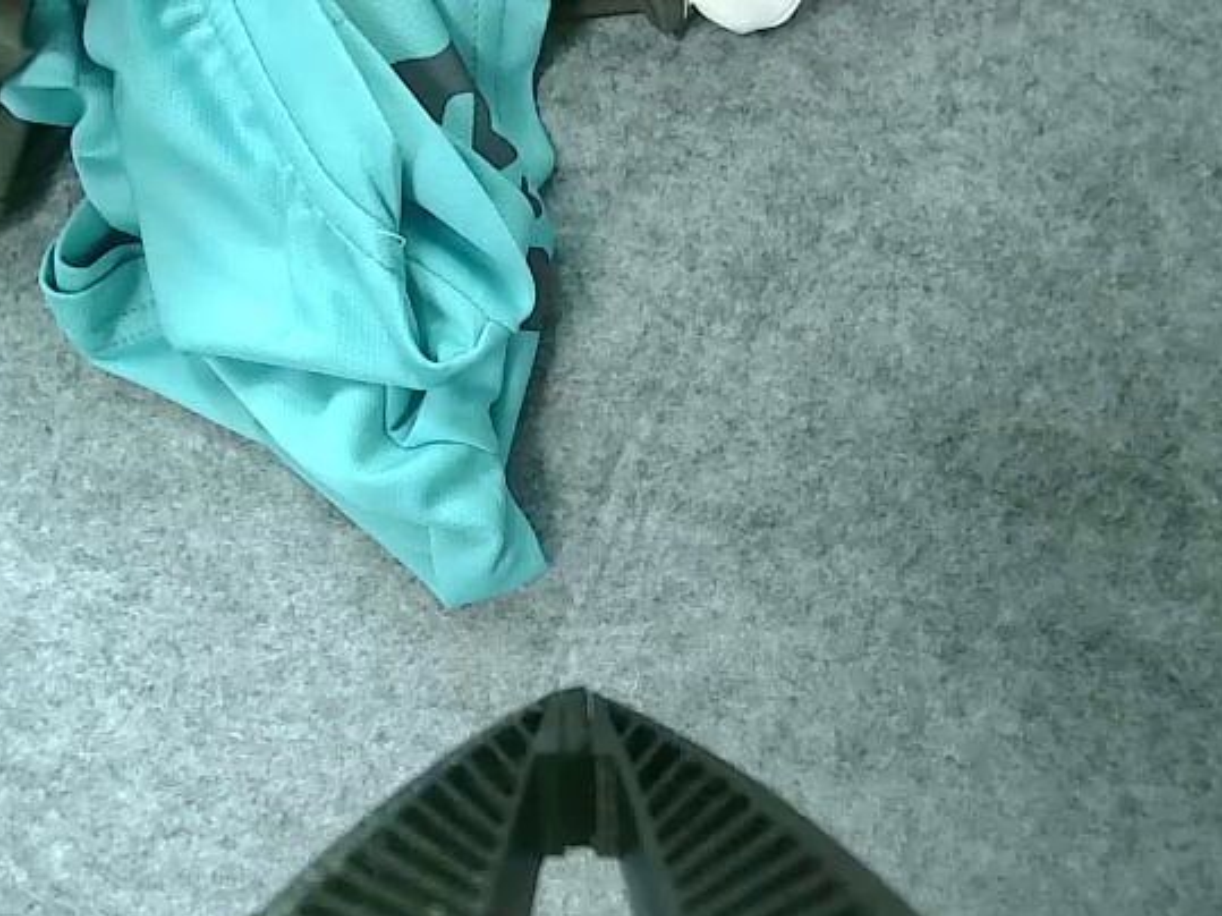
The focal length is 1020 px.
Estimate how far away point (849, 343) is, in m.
0.267
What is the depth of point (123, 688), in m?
0.276
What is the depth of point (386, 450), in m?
0.243
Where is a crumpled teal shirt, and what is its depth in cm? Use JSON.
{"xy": [316, 270], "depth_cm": 23.4}
